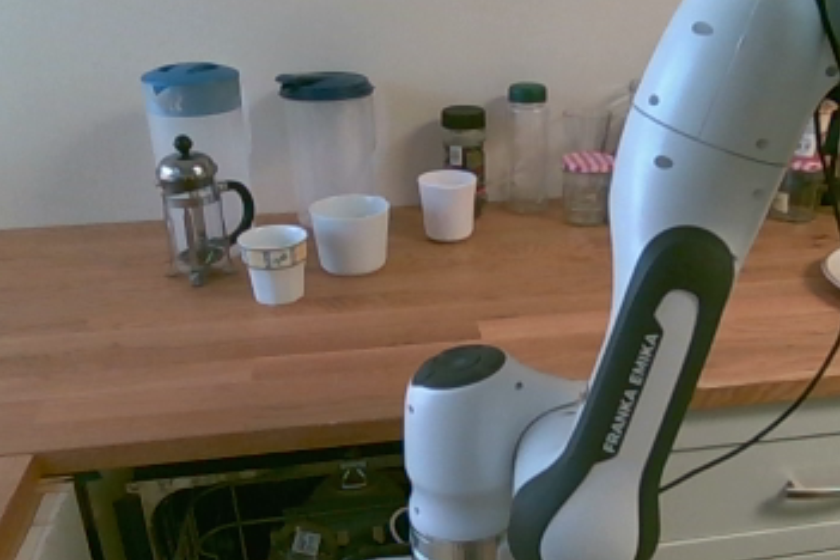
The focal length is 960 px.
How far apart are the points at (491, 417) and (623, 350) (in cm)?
13.6
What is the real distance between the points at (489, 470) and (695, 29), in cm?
33.3
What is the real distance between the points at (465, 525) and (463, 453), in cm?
6.2
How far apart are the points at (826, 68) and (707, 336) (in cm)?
17.7
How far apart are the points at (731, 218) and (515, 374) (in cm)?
19.6
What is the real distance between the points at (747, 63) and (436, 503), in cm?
37.6
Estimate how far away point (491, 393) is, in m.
0.68
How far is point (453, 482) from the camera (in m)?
0.70
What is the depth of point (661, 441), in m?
0.60
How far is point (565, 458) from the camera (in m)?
0.61
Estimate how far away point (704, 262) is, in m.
0.58
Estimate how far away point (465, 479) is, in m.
0.69
